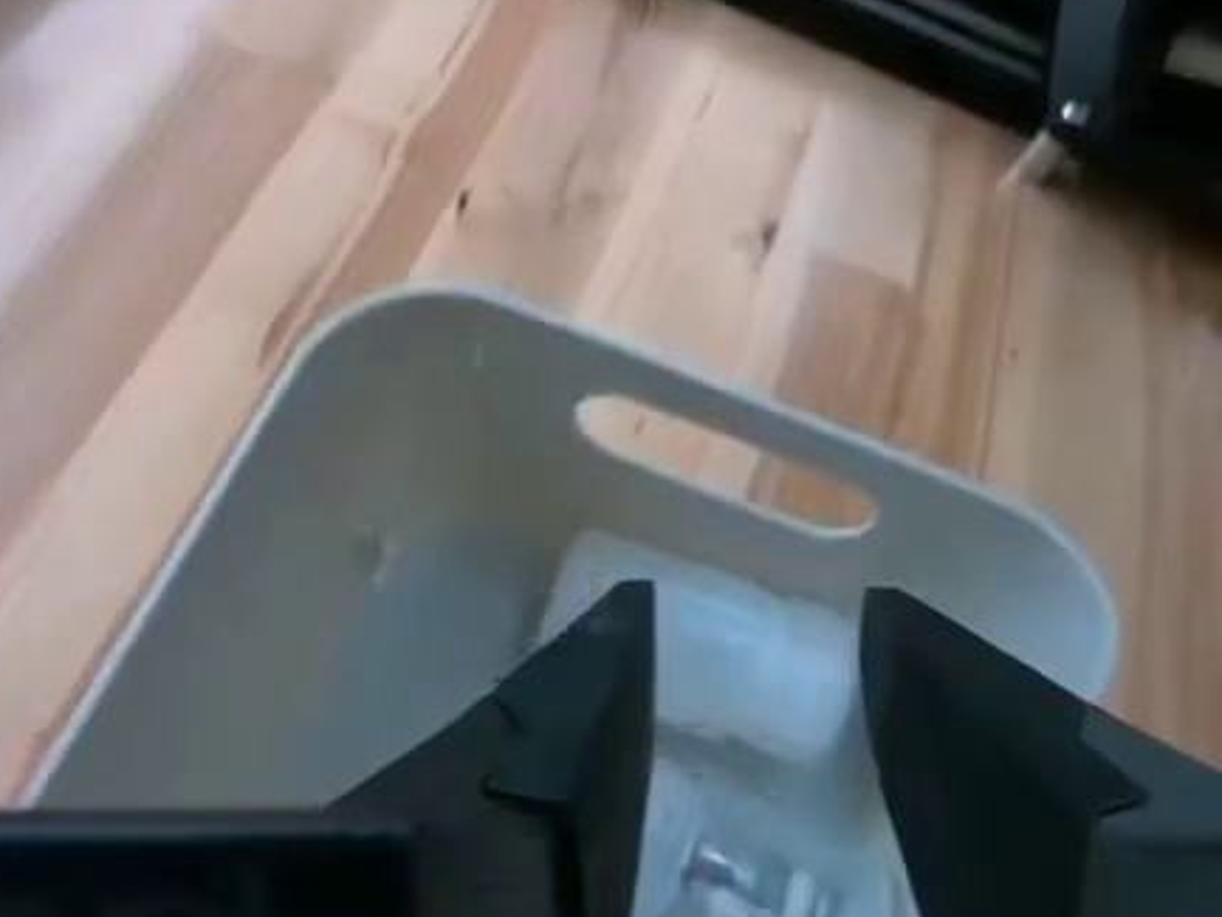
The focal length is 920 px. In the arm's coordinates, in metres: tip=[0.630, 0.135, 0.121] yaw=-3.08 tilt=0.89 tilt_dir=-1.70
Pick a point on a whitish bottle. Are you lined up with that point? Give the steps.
Whitish bottle: pixel (723, 664)
Where the gripper would land, going straight down: (623, 802)
Error right in the picture: about 0.015 m
Error up in the picture: about 0.022 m
Picture right, in the arm's axes = (cos(yaw), sin(yaw)) = (cos(-3.08), sin(-3.08)) = (-0.998, -0.062)
Picture up, in the arm's axes = (-sin(yaw), cos(yaw)) = (0.062, -0.998)
Move = error right * picture right + error up * picture up = 0.015 * (-0.998, -0.062) + 0.022 * (0.062, -0.998) = (-0.014, -0.023) m
New position = tip + move = (0.630, 0.135) + (-0.014, -0.023) = (0.616, 0.112) m
Distance to move = sqrt((-0.014)^2 + (-0.023)^2) = 0.027 m
Lined up (within 0.02 m)? 0.027 >= 0.02, so no
